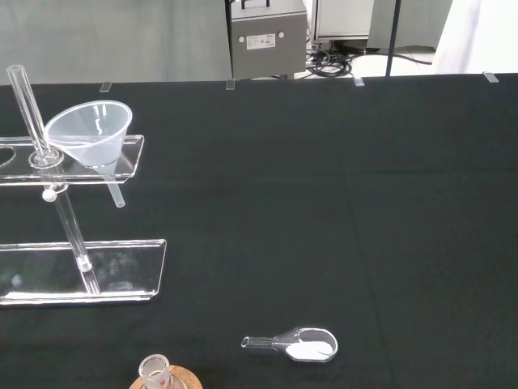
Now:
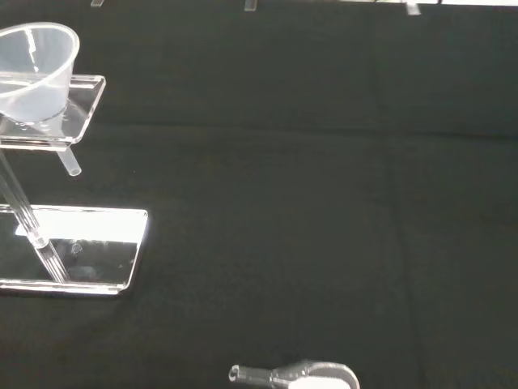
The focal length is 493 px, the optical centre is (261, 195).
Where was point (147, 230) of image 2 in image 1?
[167, 253]
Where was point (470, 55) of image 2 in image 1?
[405, 115]
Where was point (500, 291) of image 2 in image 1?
[435, 277]
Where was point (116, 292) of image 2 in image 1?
[148, 297]
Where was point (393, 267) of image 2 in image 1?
[356, 266]
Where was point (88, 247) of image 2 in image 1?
[123, 268]
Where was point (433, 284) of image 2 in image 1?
[385, 276]
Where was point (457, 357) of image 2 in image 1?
[406, 323]
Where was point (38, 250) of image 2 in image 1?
[83, 273]
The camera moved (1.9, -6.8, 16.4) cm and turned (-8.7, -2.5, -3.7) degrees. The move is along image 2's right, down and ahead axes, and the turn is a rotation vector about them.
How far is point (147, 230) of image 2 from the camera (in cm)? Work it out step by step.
Match in image 1: (167, 253)
Lens distortion: small
Corrected for the turn = (167, 253) rotated by (8.7, 2.5, 3.7) degrees = (188, 172)
Shift in y = 172 - 230 = -58 px
Pixels from centre = 172 - 195 = -23 px
Depth = (focal length × move down - pixels from centre × move ahead) / shift = (493 × (-6.8) - (-23) × 16.4) / (-58) = (-3352.4 - (-377.2)) / (-58) = -2975.2 / (-58) = 51.3 cm
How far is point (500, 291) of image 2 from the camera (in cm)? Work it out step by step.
Match in image 1: (435, 277)
Lens distortion: small
Corrected for the turn = (435, 277) rotated by (8.7, 2.5, 3.7) degrees = (453, 214)
Shift in y = 214 - 291 = -77 px
Pixels from centre = 214 - 195 = 19 px
Depth = (focal length × move down - pixels from centre × move ahead) / shift = (493 × (-6.8) - 19 × 16.4) / (-77) = (-3352.4 - 311.6) / (-77) = -3664 / (-77) = 47.6 cm
